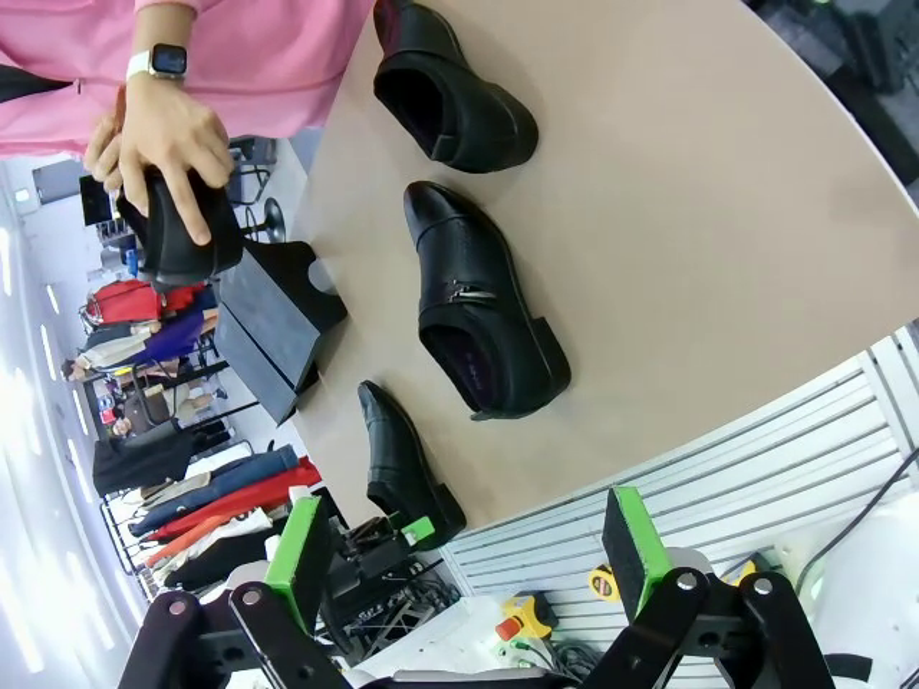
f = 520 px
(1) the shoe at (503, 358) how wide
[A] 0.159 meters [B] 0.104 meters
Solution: B
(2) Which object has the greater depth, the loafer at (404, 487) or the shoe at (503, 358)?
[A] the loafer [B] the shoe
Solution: A
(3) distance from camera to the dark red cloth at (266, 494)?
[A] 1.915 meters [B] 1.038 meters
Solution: A
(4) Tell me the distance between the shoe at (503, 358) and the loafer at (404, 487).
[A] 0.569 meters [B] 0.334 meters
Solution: B
